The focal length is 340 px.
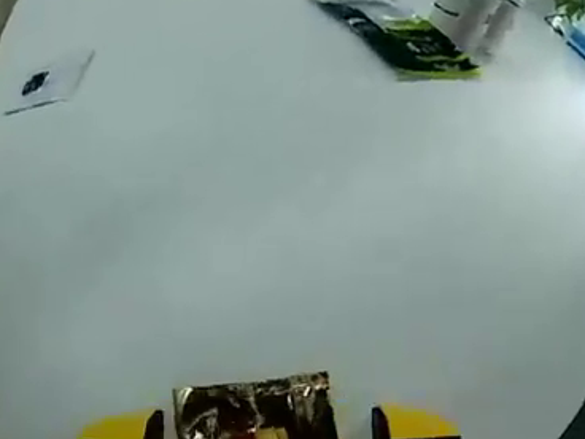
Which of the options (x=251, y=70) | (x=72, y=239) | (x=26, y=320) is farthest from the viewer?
(x=251, y=70)

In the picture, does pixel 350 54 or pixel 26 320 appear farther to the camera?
pixel 350 54

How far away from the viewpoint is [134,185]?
0.150 meters

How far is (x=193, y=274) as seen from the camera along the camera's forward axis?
13.3 cm

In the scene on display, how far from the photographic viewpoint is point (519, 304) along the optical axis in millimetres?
150

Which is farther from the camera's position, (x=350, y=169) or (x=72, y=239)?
(x=350, y=169)

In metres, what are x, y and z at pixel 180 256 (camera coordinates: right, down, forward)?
(-0.047, 0.015, 0.136)

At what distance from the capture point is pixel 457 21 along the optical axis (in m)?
0.278

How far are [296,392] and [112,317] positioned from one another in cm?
7.9

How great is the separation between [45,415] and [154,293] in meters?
0.073

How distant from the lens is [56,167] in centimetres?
14.9

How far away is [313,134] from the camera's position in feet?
0.602

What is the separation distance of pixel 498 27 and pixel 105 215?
0.404 metres

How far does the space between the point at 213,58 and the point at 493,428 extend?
0.275 m

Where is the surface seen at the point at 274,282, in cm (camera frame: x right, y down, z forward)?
(-0.7, 2.6, 13.6)

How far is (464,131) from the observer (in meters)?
0.214

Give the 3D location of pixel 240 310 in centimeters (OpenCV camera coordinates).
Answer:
(-2.0, 3.6, 12.8)

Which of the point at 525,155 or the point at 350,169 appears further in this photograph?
the point at 525,155

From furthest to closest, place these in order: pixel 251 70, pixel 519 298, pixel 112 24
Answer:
1. pixel 112 24
2. pixel 251 70
3. pixel 519 298

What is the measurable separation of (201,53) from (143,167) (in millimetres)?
111

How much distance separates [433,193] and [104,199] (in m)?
0.172

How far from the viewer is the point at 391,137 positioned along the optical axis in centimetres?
19.4

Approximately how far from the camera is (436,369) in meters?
0.127
